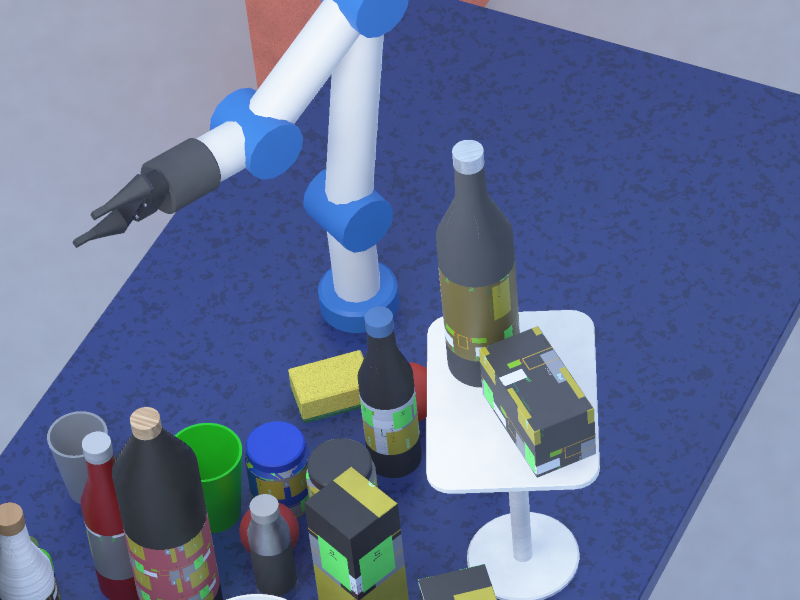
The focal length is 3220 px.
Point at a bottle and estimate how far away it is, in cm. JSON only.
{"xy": [164, 514], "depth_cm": 325.3}
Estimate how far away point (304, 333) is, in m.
3.692
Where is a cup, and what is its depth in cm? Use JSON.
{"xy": [217, 471], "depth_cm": 351.7}
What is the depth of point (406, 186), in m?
3.841
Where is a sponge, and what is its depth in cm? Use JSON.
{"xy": [327, 386], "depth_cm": 358.6}
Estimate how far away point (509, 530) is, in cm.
346.6
